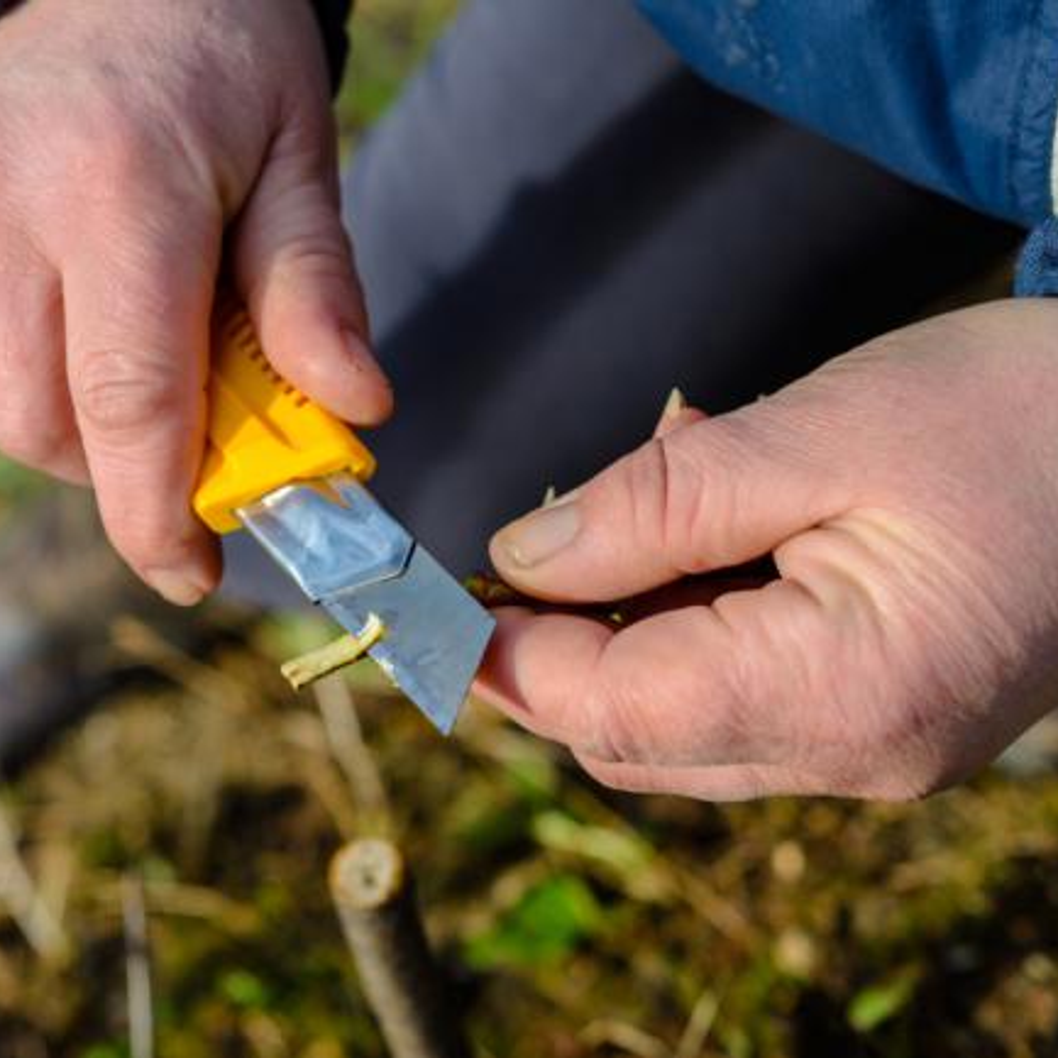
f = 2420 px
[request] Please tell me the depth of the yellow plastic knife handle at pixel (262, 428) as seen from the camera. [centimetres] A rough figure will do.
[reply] Estimated at 41 cm.
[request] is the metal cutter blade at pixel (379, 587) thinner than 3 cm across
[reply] yes
